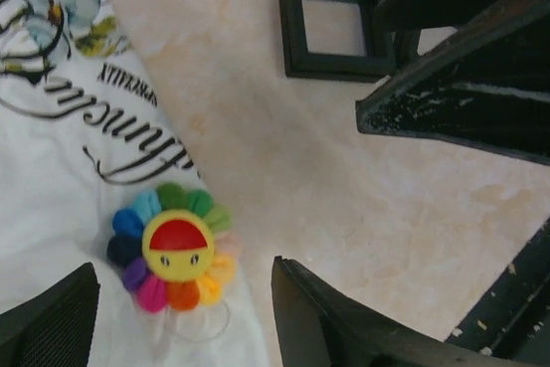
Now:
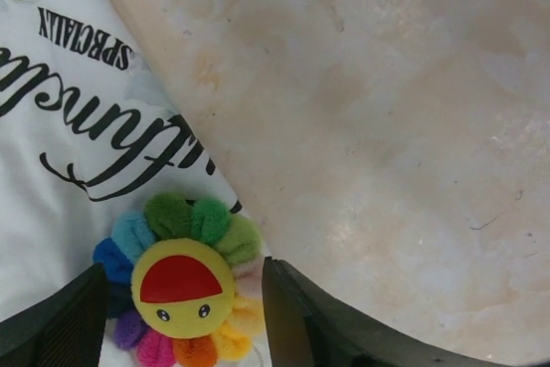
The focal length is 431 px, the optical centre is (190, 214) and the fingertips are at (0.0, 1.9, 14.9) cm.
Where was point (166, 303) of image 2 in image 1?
[168, 251]
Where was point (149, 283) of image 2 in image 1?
[157, 236]
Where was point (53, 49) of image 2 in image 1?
[106, 87]
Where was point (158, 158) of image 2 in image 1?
[168, 162]
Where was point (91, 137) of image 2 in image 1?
[126, 140]
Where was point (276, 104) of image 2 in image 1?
[236, 151]
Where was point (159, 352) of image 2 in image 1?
[156, 294]
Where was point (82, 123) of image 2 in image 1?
[120, 130]
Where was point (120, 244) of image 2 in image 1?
[137, 210]
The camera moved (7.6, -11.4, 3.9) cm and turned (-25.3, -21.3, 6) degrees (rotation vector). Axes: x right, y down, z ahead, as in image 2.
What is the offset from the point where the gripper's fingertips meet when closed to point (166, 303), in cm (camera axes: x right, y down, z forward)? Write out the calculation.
Match in image 1: (168, 251)
Lens distortion: small
With the camera's turn undone = (168, 251) rotated by (25.3, 21.3, -6) degrees = (333, 41)
Shift in y = 41 - 303 = -262 px
Pixels from centre = 41 - 214 = -173 px
Depth = (focal length × move down - pixels from centre × move ahead) / shift = (431 × (-11.4) - (-173) × 3.9) / (-262) = (-4913.4 - (-674.7)) / (-262) = -4238.7 / (-262) = 16.2 cm
Right of the camera = (x - centre x) × depth / focal length = (166 - 190) × 16.2 / 431 = -0.9 cm
Down from the camera = (y - centre y) × depth / focal length = (303 - 214) × 16.2 / 431 = 3.3 cm
From the fingertips = (right, down, depth) - fingertips = (-0.9, 3.3, 16.2) - (0.0, 1.9, 14.9) = (-0.9, 1.4, 1.3) cm
If I closed now, would that point be between the fingertips? no
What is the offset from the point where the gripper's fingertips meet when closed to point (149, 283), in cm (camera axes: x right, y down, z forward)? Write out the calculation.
Match in image 1: (157, 236)
Lens distortion: small
With the camera's turn undone = (157, 236) rotated by (25.3, 21.3, -6) degrees = (319, 25)
Shift in y = 25 - 283 = -258 px
Pixels from centre = 25 - 214 = -189 px
Depth = (focal length × move down - pixels from centre × move ahead) / shift = (431 × (-11.4) - (-189) × 3.9) / (-258) = (-4913.4 - (-737.1)) / (-258) = -4176.3 / (-258) = 16.2 cm
Right of the camera = (x - centre x) × depth / focal length = (149 - 190) × 16.2 / 431 = -1.5 cm
Down from the camera = (y - centre y) × depth / focal length = (283 - 214) × 16.2 / 431 = 2.6 cm
From the fingertips = (right, down, depth) - fingertips = (-1.5, 2.6, 16.2) - (0.0, 1.9, 14.9) = (-1.5, 0.7, 1.3) cm
If I closed now, would that point be between the fingertips? maybe
